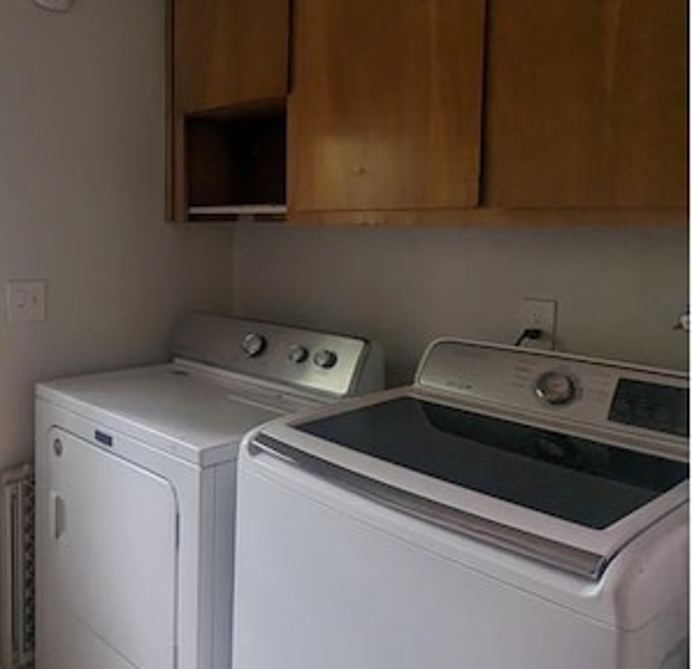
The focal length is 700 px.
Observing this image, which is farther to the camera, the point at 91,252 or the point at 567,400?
the point at 91,252

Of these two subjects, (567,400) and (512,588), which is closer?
(512,588)

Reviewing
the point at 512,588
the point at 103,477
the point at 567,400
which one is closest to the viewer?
the point at 512,588

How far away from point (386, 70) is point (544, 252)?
0.60 m

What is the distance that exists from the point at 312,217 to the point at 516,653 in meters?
1.19

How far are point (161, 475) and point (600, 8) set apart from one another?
1354 millimetres

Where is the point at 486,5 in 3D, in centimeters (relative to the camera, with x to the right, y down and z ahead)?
(29, -69, 140)

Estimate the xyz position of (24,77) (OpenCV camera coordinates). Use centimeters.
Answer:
(-98, -79, 208)

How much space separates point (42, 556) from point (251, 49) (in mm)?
1627

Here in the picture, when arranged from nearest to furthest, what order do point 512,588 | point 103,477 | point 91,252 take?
1. point 512,588
2. point 103,477
3. point 91,252

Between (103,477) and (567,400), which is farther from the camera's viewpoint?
(103,477)

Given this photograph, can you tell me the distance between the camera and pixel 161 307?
249cm

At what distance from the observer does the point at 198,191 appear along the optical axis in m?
2.41

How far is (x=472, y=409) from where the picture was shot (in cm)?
162

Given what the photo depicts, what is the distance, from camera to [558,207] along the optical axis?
1.36m

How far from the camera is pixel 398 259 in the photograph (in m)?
2.11

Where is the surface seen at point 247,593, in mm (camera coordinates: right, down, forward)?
(-197, 506, 1450)

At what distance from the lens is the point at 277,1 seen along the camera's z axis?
6.09ft

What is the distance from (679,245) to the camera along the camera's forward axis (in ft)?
5.07

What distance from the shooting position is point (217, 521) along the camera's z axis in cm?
160

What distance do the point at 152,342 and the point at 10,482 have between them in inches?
24.0

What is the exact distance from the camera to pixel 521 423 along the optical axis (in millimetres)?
1528

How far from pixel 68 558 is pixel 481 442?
1277 mm
